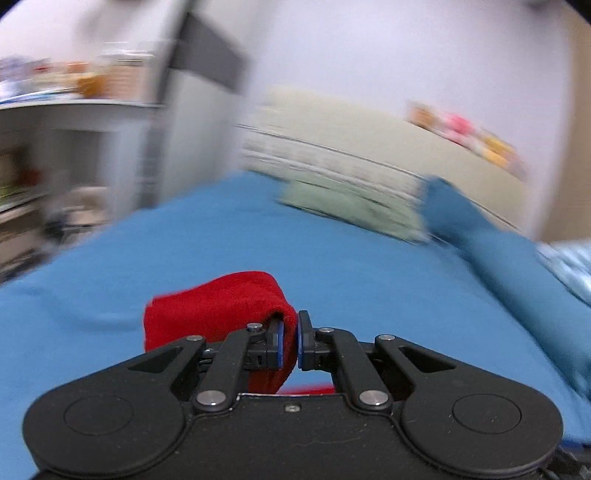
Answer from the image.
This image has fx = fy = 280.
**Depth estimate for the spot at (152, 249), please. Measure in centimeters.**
50.1 cm

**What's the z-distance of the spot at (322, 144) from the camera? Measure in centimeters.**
141.0 cm

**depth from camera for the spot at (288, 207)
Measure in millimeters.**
1097 mm

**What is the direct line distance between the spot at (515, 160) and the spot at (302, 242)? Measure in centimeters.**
166.1 cm

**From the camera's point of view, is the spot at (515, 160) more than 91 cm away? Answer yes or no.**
Yes

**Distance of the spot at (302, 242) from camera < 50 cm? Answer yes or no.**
No

